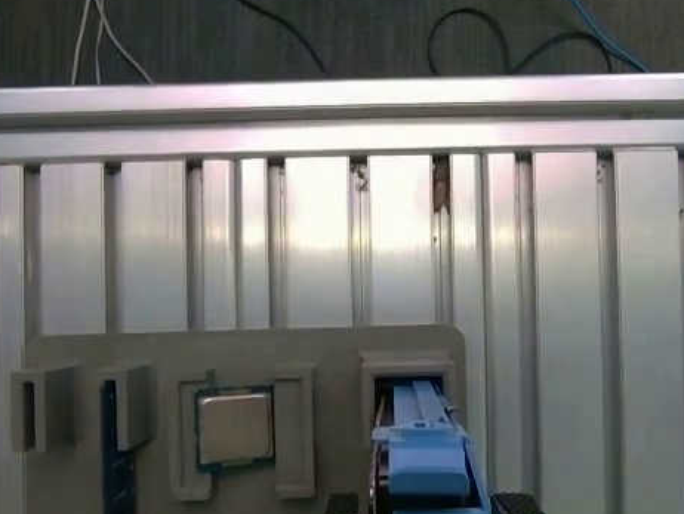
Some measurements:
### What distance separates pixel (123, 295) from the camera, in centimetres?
29.3 cm

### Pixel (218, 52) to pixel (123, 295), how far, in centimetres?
99.6 cm

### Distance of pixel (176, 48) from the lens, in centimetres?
119.6 cm

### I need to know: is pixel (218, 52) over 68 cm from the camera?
yes

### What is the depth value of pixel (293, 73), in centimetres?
117.2 cm

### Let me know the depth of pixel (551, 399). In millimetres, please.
271 mm

